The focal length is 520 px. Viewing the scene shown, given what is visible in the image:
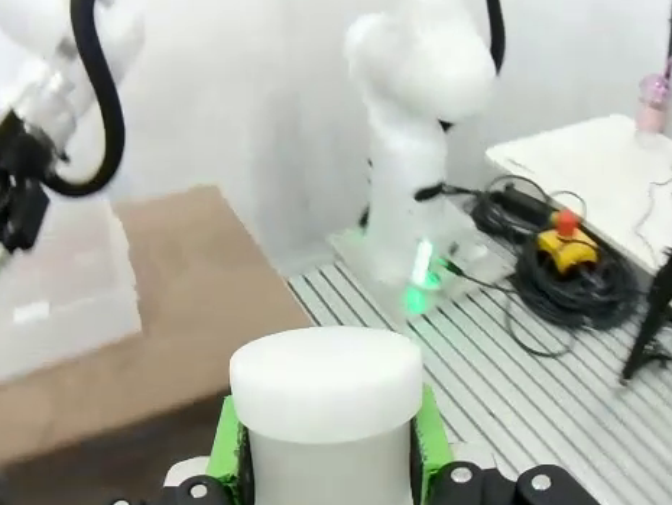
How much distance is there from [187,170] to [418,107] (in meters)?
1.031

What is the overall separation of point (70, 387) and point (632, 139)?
4.572ft

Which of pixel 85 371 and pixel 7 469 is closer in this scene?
pixel 7 469

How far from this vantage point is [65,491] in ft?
1.274

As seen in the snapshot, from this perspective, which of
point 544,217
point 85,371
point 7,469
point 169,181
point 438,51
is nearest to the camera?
point 7,469

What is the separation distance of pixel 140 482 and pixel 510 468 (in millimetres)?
425

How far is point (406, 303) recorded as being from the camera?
817 mm

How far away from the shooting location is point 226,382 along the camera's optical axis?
50.5 cm

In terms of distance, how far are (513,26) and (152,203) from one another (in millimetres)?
1443

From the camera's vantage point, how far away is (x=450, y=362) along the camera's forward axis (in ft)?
2.376

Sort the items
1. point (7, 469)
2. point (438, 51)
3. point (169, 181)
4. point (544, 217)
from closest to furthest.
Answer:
1. point (7, 469)
2. point (438, 51)
3. point (544, 217)
4. point (169, 181)

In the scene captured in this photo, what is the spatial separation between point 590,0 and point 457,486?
2148 millimetres

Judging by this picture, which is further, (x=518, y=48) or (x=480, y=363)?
(x=518, y=48)

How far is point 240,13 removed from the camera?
1.345m

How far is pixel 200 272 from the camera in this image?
65.2 cm

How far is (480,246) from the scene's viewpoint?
2.952 feet

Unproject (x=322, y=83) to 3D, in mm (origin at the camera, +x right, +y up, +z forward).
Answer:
(-37, 530, 1590)

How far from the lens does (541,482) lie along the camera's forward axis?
9.8 centimetres

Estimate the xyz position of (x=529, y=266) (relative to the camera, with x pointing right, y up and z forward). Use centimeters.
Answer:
(33.0, -2.3, 85.3)

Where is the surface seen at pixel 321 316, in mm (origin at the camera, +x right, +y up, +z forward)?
(-22, -97, 798)

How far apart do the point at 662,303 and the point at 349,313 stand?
46.4 centimetres

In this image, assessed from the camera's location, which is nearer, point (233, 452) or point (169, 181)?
point (233, 452)

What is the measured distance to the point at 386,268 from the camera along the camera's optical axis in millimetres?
844
